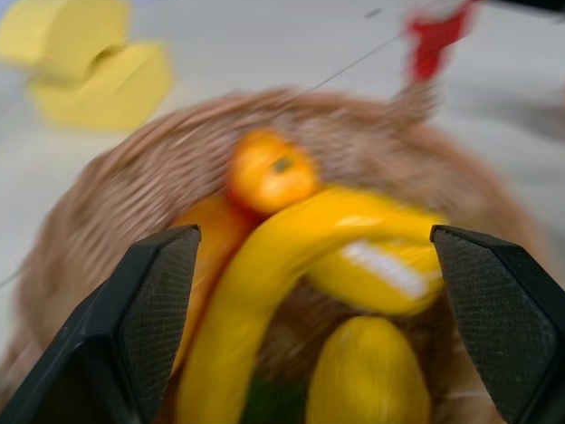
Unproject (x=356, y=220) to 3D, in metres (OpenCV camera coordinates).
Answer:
(0.035, 0.004, 0.168)

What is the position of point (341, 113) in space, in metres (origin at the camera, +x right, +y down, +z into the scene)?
(0.033, -0.055, 0.199)

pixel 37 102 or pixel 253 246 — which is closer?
pixel 253 246

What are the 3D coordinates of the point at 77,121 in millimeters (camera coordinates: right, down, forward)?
(-202, -89, 350)

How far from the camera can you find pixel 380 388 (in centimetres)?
13.9

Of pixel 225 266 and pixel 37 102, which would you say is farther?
pixel 37 102

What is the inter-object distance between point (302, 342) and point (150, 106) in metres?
0.306

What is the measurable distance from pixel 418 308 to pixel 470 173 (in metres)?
0.070

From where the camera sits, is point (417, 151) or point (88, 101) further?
point (88, 101)

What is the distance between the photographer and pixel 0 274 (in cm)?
25.4

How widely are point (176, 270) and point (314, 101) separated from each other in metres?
0.144

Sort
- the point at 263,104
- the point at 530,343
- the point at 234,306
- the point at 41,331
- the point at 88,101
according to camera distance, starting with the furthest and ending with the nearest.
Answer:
the point at 88,101, the point at 263,104, the point at 234,306, the point at 41,331, the point at 530,343

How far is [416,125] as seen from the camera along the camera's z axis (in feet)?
0.606

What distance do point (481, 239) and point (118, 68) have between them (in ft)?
1.221

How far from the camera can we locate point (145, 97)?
0.376m

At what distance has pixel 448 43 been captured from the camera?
0.147 m

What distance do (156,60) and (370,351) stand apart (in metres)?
0.362

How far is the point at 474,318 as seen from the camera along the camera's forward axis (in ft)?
0.270

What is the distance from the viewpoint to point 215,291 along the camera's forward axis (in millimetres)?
173

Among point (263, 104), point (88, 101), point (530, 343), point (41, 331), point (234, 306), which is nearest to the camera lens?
point (530, 343)

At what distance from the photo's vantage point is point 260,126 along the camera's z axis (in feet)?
0.699

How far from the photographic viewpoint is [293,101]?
20.1 cm
